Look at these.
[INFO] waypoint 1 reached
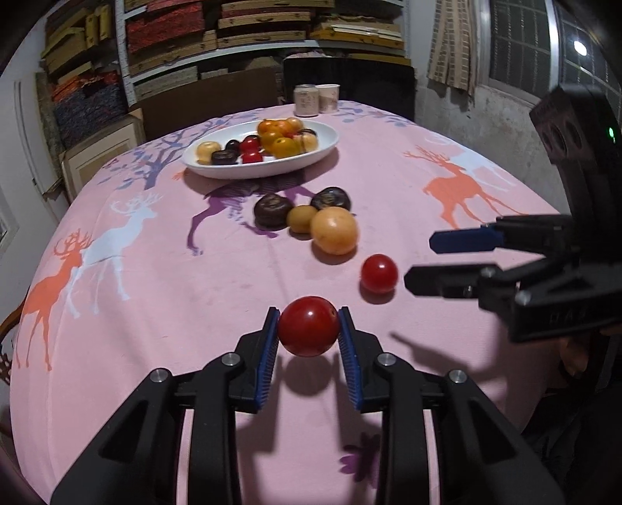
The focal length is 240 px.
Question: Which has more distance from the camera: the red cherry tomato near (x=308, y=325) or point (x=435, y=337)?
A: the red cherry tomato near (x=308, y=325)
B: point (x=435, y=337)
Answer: B

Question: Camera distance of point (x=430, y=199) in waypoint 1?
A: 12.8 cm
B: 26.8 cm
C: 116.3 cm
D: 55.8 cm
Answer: B

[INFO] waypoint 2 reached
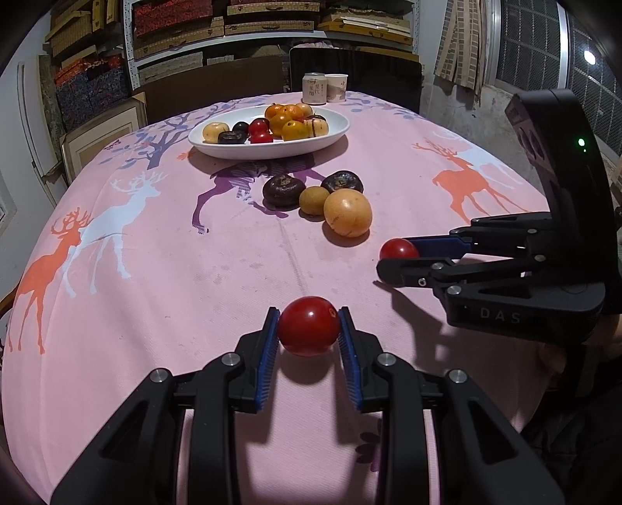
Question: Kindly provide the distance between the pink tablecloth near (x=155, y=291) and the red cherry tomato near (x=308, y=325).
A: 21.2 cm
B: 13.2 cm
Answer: B

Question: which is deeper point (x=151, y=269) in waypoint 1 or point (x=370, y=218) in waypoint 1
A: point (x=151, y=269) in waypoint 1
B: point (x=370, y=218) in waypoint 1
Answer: B

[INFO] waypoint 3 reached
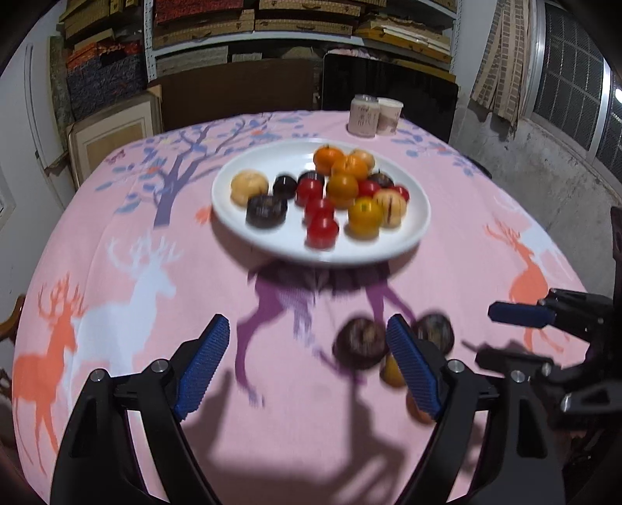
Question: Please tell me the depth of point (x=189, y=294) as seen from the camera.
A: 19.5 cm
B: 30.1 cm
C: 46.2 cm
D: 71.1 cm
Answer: A

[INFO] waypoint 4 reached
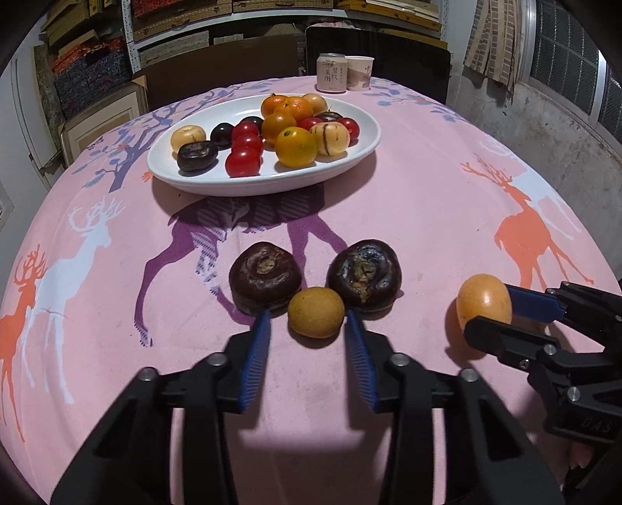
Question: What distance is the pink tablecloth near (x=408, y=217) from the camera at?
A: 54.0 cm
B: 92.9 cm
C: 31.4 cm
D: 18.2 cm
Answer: D

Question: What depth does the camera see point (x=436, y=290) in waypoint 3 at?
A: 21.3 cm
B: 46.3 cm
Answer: A

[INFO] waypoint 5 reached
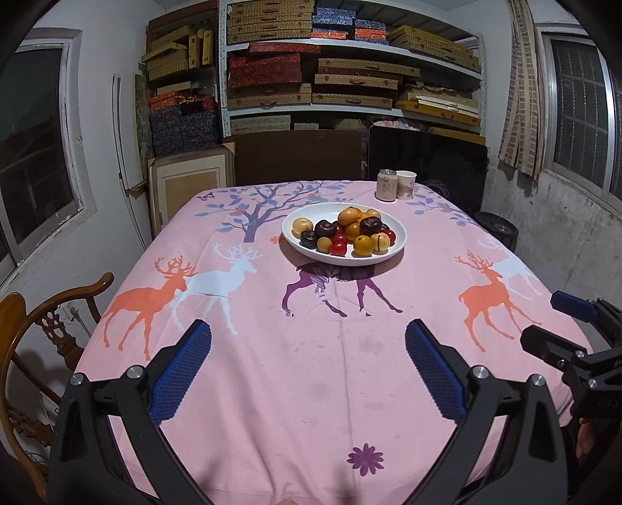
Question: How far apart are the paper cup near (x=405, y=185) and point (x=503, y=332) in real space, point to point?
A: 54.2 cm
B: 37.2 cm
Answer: A

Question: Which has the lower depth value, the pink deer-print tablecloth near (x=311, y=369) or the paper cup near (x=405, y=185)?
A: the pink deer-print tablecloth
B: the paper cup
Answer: A

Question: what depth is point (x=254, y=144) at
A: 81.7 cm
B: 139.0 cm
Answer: B

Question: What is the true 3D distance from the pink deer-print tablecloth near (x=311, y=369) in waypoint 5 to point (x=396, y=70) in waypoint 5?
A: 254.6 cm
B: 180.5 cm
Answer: B

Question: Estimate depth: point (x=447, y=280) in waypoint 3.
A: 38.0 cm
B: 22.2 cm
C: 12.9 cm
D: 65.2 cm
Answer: B

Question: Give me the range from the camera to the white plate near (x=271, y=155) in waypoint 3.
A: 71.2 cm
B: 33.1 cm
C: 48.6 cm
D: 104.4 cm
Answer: B

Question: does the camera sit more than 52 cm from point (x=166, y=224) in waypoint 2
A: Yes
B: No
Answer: B

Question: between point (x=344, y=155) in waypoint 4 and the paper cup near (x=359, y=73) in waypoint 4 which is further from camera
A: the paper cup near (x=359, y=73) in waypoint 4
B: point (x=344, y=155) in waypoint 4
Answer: A

